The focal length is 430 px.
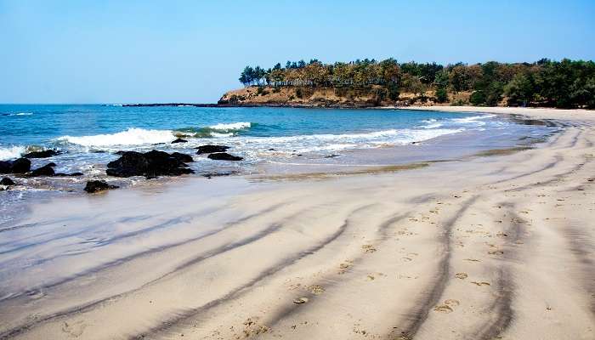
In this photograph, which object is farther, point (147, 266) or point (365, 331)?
point (147, 266)

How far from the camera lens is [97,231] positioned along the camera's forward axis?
6246mm

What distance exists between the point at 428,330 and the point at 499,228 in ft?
10.9

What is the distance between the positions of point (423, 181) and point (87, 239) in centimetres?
731

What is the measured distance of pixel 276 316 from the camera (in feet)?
11.4

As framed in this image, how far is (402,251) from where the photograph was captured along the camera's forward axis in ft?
16.5

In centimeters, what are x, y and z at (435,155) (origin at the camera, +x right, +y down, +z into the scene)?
(544, -59, 1705)

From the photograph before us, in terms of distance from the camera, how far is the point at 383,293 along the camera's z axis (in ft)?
12.7

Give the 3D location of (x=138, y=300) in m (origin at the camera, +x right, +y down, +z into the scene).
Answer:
(-1.40, 1.15, 3.81)

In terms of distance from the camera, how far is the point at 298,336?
10.4 feet

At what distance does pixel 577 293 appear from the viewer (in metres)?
3.79

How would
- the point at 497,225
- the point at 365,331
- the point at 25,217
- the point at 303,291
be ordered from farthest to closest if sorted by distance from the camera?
the point at 25,217 → the point at 497,225 → the point at 303,291 → the point at 365,331

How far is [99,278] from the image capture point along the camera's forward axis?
439 centimetres

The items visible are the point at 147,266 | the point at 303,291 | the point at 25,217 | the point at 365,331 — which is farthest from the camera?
the point at 25,217

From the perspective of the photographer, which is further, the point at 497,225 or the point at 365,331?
the point at 497,225

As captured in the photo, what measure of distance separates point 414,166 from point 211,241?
30.6 feet

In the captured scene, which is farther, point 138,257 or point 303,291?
point 138,257

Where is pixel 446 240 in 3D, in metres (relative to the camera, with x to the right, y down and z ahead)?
(1.86, 0.88, 5.39)

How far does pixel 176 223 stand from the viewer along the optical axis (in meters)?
6.57

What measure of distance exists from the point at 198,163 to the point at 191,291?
1169 cm

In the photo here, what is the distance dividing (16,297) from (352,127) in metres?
38.5

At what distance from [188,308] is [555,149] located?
17.9 metres

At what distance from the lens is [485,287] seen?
3.96 metres
